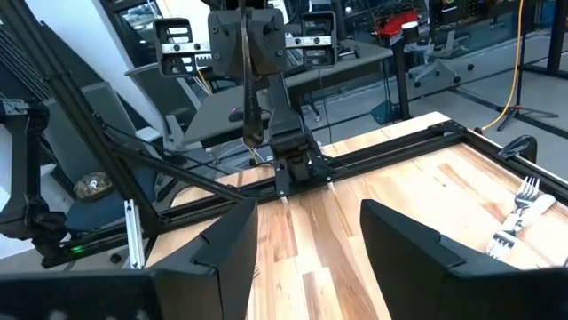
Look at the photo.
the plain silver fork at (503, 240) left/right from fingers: Right by 28 centimetres
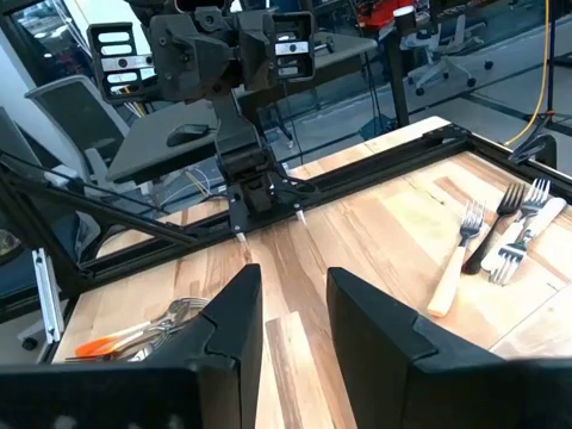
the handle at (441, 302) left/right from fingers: Right by 18 centimetres
